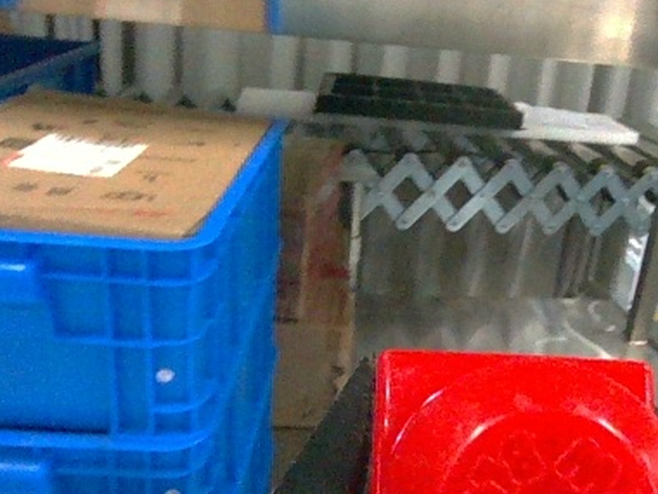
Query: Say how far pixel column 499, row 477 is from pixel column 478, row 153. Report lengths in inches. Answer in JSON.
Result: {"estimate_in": 56.7}
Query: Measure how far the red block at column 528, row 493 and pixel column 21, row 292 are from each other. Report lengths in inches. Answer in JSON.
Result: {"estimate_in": 18.4}
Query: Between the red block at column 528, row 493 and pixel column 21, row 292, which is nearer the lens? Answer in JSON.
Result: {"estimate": "red block at column 528, row 493"}
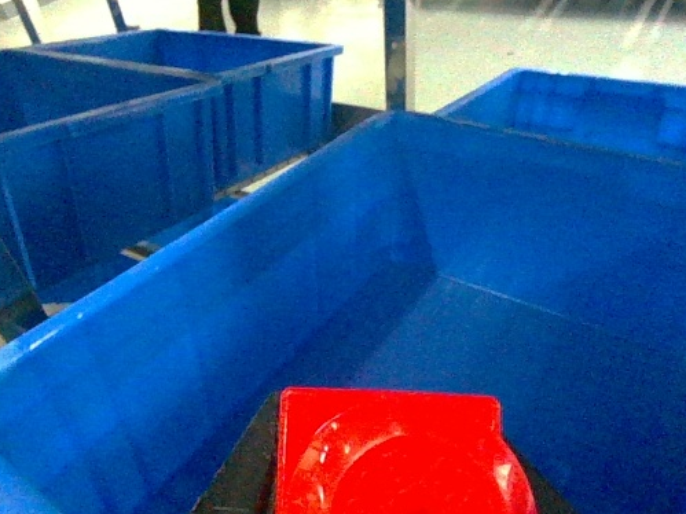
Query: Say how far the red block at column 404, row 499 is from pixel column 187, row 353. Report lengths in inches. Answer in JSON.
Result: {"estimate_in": 11.8}
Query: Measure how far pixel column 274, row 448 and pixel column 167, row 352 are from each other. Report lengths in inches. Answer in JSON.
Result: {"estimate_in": 10.5}
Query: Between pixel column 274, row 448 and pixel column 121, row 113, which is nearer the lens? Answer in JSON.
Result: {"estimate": "pixel column 274, row 448"}
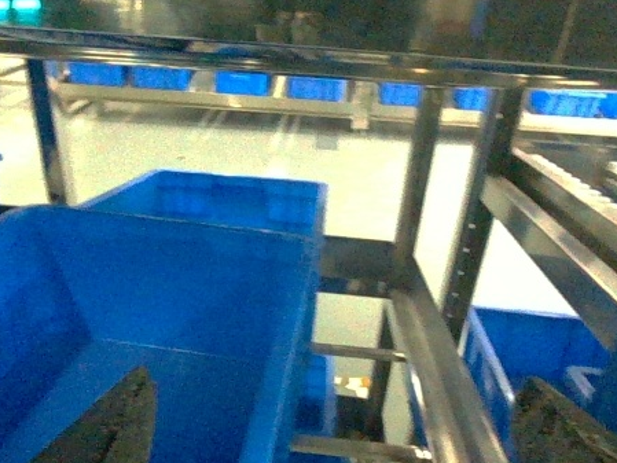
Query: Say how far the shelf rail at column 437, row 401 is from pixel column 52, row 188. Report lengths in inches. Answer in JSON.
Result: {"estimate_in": 30.1}
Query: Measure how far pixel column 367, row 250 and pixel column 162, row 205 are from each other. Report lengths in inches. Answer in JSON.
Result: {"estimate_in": 15.1}
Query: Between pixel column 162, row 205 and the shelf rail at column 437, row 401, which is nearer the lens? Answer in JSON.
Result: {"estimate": "shelf rail at column 437, row 401"}
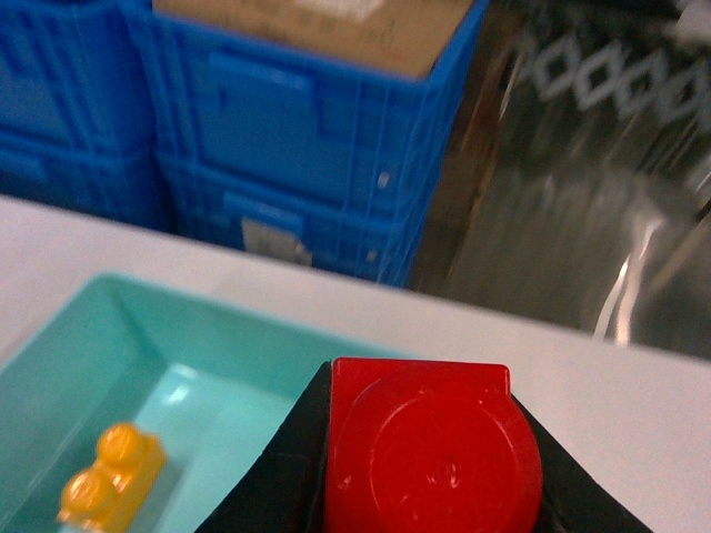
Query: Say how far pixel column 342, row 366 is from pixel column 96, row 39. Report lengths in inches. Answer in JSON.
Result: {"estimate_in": 19.4}
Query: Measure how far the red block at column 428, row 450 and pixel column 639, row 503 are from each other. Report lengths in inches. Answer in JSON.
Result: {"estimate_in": 16.3}
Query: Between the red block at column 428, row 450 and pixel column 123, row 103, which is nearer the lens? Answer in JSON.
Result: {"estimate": "red block at column 428, row 450"}
